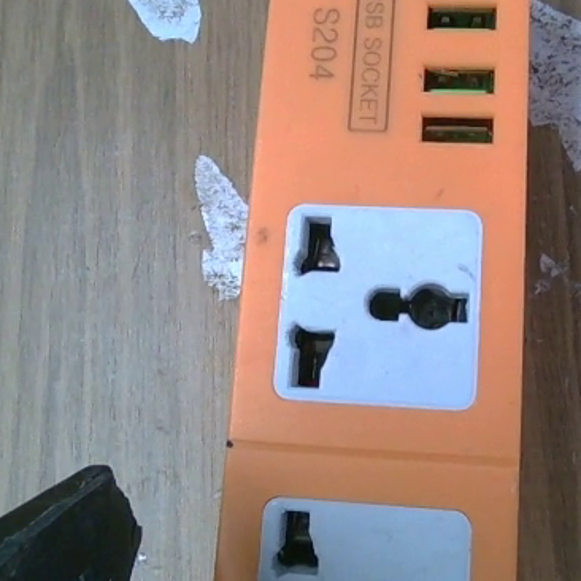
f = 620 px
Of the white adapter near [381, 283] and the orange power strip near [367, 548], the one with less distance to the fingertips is the orange power strip.
